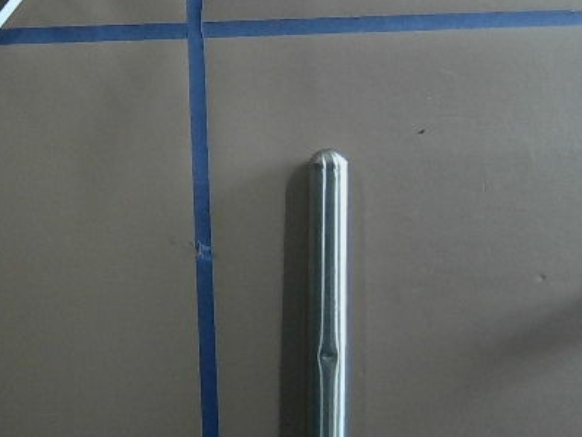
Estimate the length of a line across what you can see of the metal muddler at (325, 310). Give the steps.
Physical size ~ 2.2 cm
Endpoints: (309, 310), (347, 310)
Size in pixels = 347 - 309 = 38 px
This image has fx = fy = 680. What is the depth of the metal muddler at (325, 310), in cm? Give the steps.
Depth = focal length * physical size / size in pixels = 680 * 2.2 / 38 = 39.4 cm
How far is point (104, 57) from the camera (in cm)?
40.9
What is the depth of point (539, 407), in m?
0.41
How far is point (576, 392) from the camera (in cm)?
41.1
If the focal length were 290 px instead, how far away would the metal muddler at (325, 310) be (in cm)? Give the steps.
Depth = focal length * physical size / size in pixels = 290 * 2.2 / 38 = 16.8 cm
